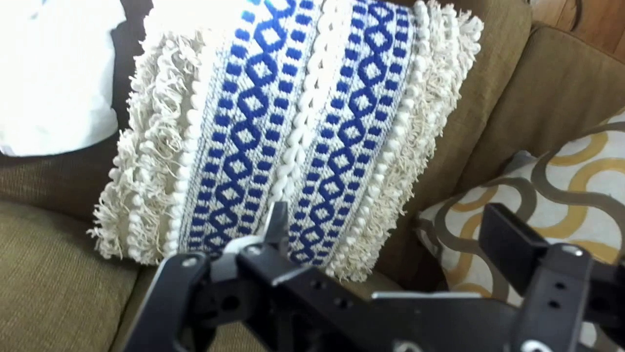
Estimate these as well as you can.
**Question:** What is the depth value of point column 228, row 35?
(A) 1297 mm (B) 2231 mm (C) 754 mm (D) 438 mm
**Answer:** D

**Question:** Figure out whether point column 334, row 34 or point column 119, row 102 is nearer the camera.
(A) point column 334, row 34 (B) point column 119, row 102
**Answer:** A

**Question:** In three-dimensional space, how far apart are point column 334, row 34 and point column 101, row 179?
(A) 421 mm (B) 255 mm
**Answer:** A

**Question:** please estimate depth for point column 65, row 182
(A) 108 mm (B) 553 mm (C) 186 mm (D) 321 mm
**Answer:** B

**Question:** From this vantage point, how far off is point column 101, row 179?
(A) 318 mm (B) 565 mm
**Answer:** B

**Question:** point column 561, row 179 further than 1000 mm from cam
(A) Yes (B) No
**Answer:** B

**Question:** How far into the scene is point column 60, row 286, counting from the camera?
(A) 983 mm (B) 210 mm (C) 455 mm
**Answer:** C

